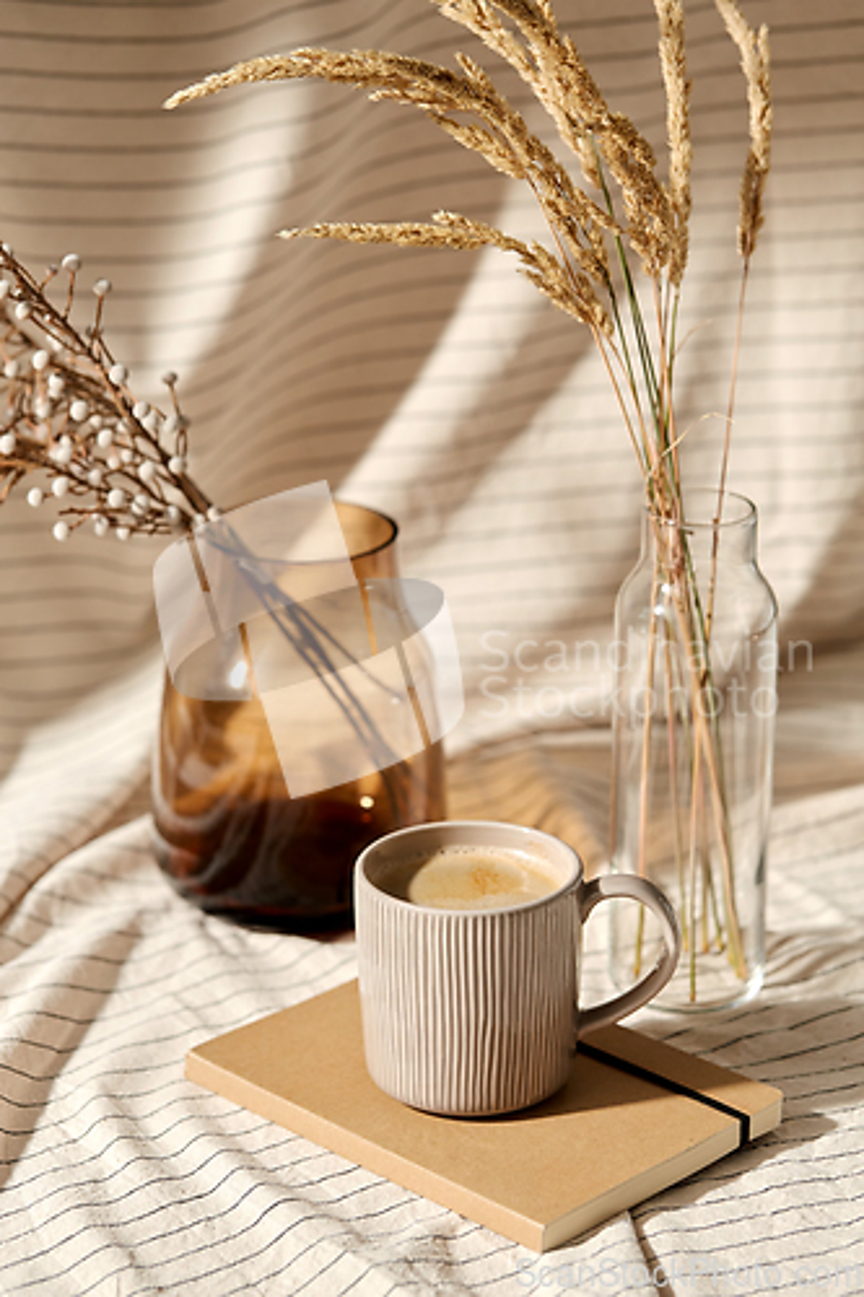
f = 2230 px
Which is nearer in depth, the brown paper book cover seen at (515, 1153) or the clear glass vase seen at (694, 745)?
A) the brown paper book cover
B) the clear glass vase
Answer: A)
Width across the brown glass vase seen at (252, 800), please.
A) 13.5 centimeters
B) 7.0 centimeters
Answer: A)
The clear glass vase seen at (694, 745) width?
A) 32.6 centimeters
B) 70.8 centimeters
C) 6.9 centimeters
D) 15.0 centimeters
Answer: C)
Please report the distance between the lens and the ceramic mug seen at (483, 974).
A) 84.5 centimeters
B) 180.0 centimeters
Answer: A)
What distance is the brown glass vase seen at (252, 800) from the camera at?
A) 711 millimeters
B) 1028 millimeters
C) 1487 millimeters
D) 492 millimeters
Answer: B)
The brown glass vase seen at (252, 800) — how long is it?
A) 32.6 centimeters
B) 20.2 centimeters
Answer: B)
